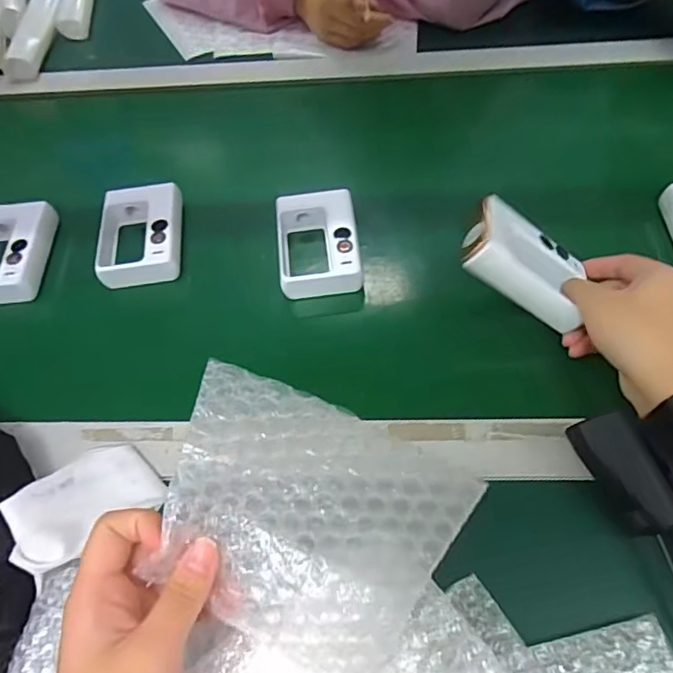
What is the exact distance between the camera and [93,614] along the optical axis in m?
0.23

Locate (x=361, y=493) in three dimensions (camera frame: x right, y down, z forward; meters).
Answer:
(0.011, 0.069, 0.236)

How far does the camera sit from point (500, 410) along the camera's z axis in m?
0.43

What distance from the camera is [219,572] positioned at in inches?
9.87

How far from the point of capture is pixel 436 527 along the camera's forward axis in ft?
0.76

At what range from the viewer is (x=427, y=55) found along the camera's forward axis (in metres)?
0.60

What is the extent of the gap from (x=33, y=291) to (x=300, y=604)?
0.35 m

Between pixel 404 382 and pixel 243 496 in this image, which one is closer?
pixel 243 496

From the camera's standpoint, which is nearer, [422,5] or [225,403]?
[225,403]

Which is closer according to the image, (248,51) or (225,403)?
(225,403)

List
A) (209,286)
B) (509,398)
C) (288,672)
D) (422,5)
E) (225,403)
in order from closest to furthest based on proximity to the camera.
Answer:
(225,403)
(288,672)
(509,398)
(209,286)
(422,5)

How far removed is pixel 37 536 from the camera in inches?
12.24

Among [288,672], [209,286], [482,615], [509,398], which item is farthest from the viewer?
[209,286]

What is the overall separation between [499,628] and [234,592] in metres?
0.15

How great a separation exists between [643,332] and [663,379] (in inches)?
1.21

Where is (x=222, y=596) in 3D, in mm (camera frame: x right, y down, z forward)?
(-53, 122, 251)

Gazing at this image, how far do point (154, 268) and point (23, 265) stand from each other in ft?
0.35

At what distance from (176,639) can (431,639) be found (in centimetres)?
12.5

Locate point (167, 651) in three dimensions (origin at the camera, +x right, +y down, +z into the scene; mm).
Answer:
(-69, 130, 220)

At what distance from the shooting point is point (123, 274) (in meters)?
0.44

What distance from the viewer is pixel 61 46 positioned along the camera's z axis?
635 mm

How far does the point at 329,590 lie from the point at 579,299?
0.806ft

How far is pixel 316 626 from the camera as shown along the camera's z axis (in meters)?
0.24
